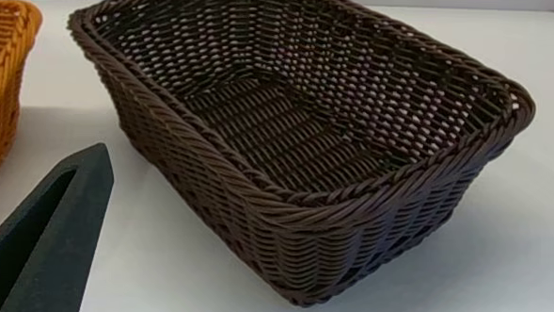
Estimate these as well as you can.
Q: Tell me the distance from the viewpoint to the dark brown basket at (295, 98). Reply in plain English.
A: It's roughly 480 mm from the lens.
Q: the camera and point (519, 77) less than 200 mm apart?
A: No
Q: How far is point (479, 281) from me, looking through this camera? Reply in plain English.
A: I'd say 331 mm.
